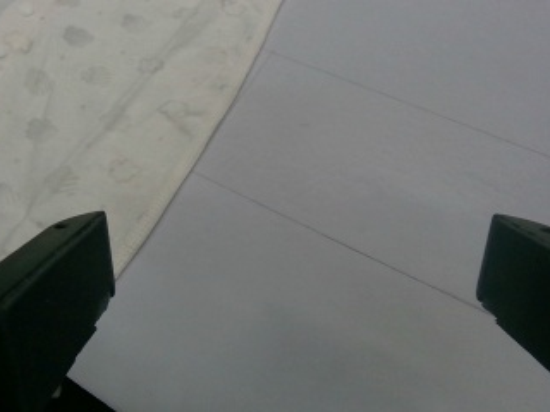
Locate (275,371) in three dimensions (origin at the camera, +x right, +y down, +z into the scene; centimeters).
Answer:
(0.0, 6.9, 15.6)

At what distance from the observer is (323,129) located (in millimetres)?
203

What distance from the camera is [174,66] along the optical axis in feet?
0.715

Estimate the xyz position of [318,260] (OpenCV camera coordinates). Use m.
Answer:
(0.020, 0.025, 0.175)

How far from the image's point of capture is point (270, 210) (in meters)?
0.185

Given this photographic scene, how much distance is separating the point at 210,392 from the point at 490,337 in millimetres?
121

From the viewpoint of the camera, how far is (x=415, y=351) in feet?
0.525

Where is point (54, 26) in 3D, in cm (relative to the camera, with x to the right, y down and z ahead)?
(-13.9, -11.3, 22.7)

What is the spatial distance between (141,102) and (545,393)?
23.4 centimetres

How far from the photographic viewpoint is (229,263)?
17.4cm

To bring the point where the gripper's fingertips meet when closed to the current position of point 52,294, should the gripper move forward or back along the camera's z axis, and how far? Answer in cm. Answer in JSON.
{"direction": "back", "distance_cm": 4.6}

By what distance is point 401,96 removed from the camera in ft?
0.697

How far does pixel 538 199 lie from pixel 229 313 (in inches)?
6.29

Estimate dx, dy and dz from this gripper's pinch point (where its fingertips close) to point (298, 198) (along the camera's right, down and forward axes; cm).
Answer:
(0.7, -1.0, 7.5)

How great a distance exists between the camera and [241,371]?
0.512 feet

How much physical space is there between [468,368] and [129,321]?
0.478 feet

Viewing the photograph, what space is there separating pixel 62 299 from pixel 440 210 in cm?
16.8

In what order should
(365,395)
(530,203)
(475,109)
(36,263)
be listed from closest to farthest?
(36,263), (365,395), (530,203), (475,109)

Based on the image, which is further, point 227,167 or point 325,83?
point 325,83

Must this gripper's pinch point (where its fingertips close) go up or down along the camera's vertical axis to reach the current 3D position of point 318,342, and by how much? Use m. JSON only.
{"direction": "down", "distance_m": 0.052}

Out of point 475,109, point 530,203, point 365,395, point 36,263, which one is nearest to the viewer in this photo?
point 36,263

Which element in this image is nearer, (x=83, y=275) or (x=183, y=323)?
(x=83, y=275)

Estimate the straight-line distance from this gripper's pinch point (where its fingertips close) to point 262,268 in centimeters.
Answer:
6.5

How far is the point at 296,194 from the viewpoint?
0.188 metres

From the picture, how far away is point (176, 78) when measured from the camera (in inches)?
8.43

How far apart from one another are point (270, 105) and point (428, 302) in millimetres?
129
